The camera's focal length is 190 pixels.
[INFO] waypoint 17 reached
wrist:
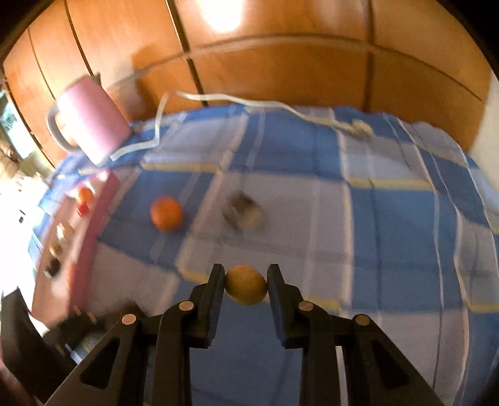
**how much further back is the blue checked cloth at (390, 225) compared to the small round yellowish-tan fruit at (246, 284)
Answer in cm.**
Estimated 6.1 centimeters.

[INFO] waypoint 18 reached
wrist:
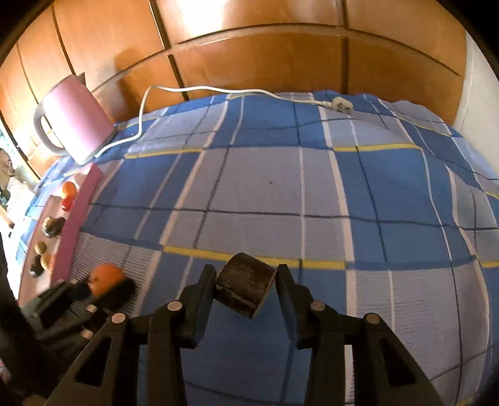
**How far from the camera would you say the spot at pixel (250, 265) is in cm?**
It's about 10.8 centimeters away.

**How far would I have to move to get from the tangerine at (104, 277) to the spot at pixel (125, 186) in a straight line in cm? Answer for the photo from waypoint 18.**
16.2 centimeters

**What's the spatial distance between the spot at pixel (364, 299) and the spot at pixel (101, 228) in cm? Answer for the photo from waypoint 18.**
That's roughly 29.3 centimeters.

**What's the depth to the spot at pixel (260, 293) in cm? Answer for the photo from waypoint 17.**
The spot at pixel (260, 293) sits about 11.3 centimeters away.

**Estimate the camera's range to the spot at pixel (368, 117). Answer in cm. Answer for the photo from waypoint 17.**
Roughly 29.5 centimeters.

